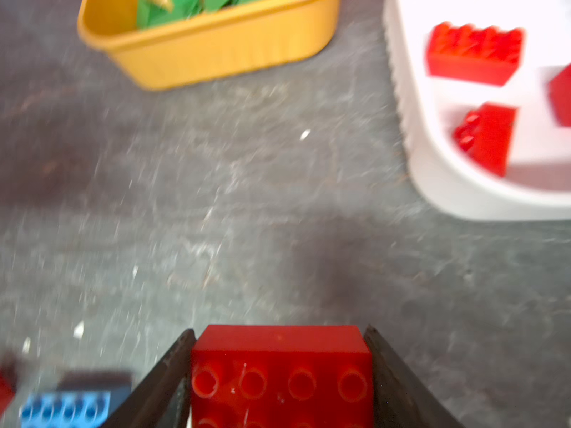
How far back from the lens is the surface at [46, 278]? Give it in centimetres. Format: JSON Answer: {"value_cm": 20.7}
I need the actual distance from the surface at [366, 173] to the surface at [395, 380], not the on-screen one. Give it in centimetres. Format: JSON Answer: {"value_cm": 15.0}
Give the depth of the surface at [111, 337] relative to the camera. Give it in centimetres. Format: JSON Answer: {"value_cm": 18.4}
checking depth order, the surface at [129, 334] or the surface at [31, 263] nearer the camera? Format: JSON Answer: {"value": "surface at [129, 334]"}
